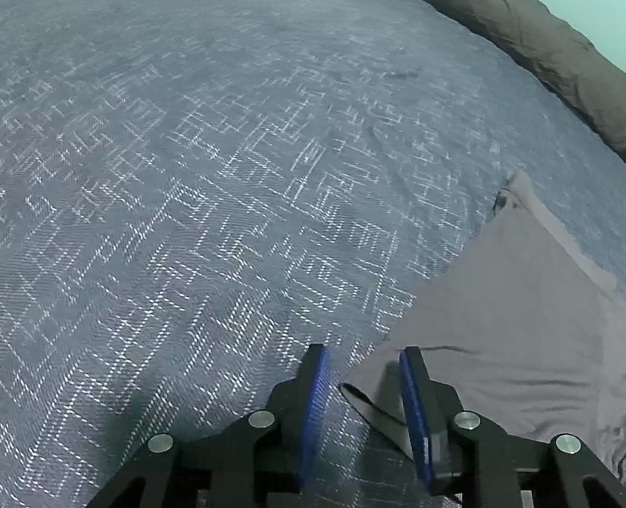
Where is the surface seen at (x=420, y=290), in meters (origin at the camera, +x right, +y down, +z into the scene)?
(0.051, 0.018, 0.157)

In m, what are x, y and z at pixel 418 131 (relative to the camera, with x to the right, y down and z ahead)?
(0.076, -0.092, 0.235)

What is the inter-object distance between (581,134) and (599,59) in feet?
1.180

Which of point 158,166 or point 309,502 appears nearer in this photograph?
point 309,502

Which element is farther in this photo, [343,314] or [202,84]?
[202,84]

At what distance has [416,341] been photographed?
0.142 m

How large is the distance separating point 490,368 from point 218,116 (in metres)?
0.195

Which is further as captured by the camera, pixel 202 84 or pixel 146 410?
pixel 202 84

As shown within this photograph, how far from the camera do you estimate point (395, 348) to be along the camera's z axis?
0.452 feet

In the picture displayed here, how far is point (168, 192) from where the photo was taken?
0.457 feet

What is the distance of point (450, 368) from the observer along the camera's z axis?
140 millimetres

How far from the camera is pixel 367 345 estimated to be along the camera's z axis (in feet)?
0.442

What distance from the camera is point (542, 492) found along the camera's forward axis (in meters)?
0.051

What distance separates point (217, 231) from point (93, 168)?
0.070 m

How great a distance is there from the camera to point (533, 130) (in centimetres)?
37.5

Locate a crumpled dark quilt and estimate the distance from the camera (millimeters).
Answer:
(500,15), 556 millimeters

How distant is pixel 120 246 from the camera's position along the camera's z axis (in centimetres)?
11.9

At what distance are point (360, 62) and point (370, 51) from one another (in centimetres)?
4.9

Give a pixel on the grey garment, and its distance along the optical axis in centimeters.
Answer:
(522, 297), 18.0 centimeters

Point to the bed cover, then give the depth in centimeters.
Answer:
(152, 153), 14.6 centimeters
